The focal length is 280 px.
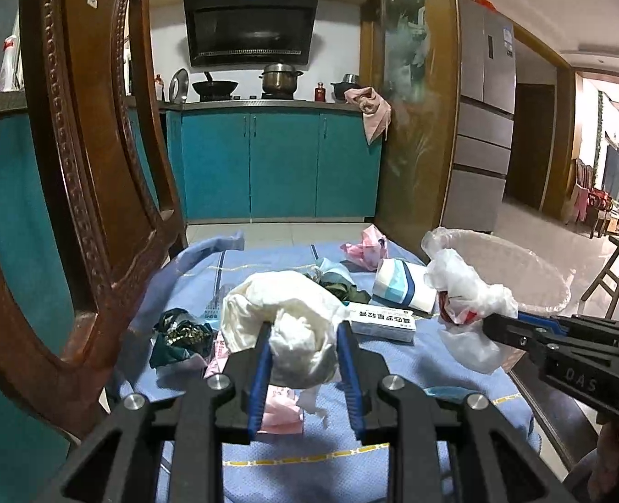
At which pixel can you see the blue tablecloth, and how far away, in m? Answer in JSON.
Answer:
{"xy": [306, 442], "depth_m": 0.189}

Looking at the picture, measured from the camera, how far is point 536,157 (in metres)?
2.960

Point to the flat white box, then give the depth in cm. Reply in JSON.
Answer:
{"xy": [382, 325], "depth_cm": 28.8}

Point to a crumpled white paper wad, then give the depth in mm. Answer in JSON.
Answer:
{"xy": [286, 327], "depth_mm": 113}

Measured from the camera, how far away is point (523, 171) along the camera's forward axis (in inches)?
128.16

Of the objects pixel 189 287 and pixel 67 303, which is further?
pixel 189 287

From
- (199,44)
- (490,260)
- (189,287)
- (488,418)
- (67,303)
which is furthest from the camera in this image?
(199,44)

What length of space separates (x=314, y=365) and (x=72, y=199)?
21.5cm

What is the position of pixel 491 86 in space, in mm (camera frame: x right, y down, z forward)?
(1278, -1167, 1413)

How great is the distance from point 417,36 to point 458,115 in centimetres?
59.9

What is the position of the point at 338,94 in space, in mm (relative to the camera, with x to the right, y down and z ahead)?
(215, -1159, 1853)

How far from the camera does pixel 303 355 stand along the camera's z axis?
0.109 meters

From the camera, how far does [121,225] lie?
0.249 meters

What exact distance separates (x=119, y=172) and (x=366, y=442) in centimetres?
32.5

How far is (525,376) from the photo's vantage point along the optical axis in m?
0.685

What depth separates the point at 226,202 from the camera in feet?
5.579

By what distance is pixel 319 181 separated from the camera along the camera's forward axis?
5.700ft

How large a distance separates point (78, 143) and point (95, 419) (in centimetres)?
22.2

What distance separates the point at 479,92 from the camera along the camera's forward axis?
1.432 m

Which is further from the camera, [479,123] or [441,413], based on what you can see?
[479,123]
